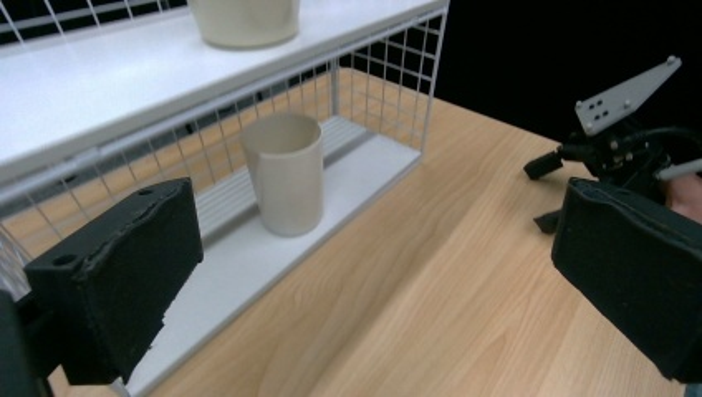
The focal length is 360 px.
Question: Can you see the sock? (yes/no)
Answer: No.

